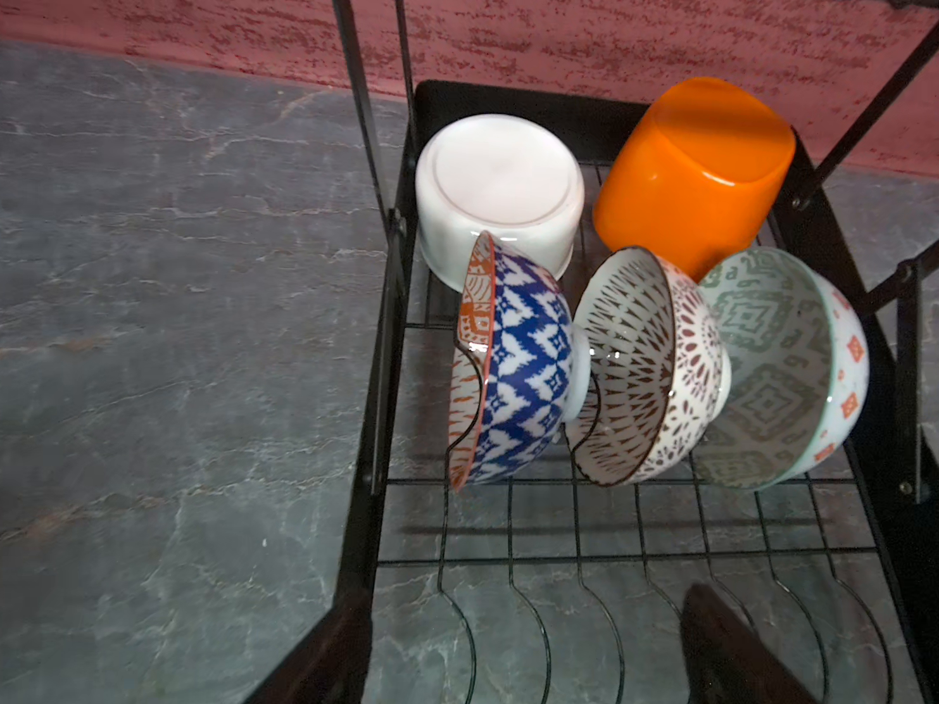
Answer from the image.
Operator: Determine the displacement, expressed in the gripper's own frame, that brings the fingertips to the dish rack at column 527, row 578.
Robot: 5 mm to the right; 114 mm down; 100 mm forward.
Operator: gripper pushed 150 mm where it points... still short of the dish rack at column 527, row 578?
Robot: No.
